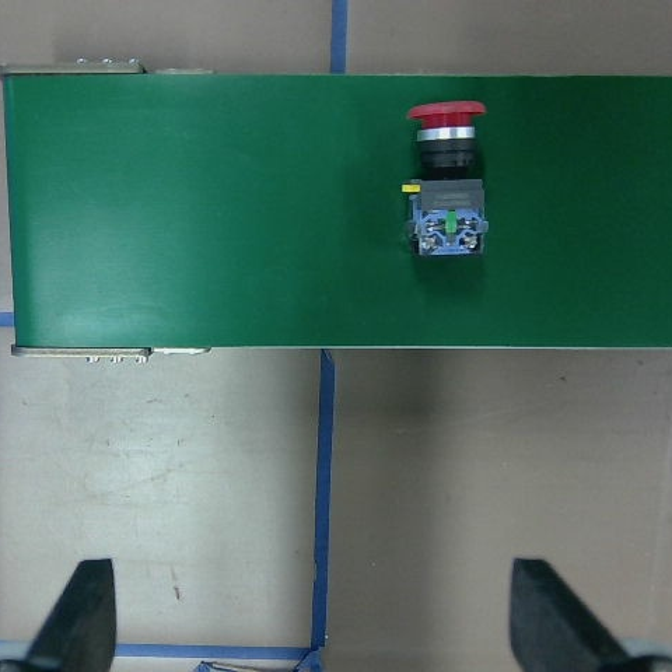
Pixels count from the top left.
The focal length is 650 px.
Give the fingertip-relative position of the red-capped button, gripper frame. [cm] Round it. 9 right, 16 up, 20 forward
